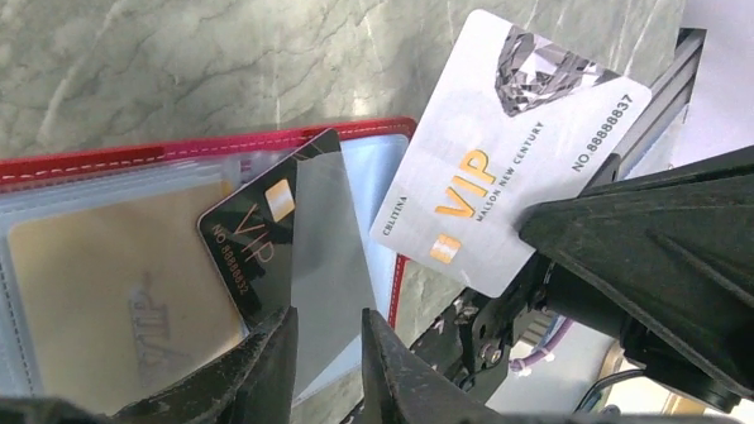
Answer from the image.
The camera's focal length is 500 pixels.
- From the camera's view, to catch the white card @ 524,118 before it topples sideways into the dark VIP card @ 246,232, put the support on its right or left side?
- Left
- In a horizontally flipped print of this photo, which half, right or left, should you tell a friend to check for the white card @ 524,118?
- Left
